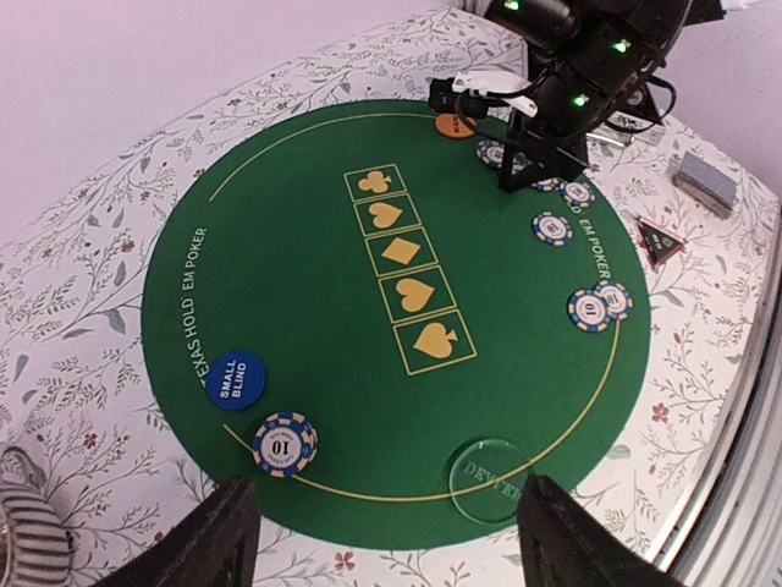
If this photo were flipped vertically, which side of the chip at column 588, row 311 would the blue button at column 237, row 373 appear on, right or left? Left
Split the photo with one vertical cut so the chip at column 588, row 311 and the blue button at column 237, row 373 land in different parts: is the blue button at column 237, row 373 in the left or right part? Left
